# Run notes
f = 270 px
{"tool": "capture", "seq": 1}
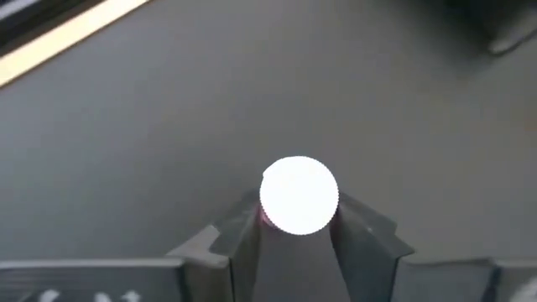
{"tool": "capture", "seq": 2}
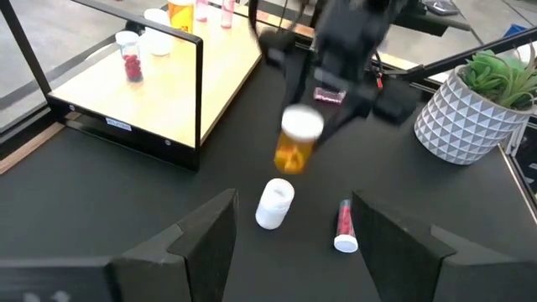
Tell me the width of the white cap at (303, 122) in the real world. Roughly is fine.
0.04 m.
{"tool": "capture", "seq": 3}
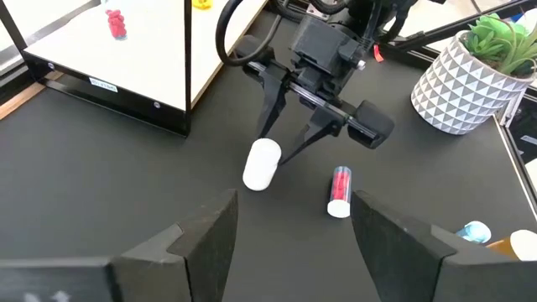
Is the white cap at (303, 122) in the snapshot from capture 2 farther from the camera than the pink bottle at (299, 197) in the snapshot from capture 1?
Yes.
